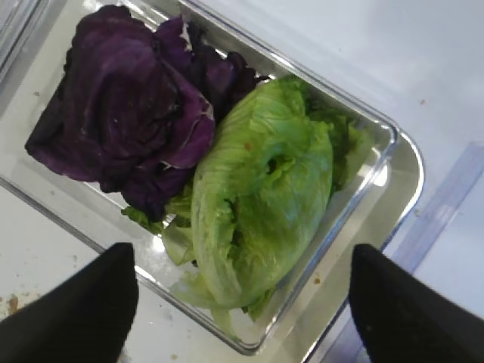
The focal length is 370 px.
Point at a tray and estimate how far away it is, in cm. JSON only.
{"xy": [38, 41], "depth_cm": 24.3}
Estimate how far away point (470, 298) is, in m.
0.225
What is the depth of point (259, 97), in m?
0.185
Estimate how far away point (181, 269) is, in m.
0.238
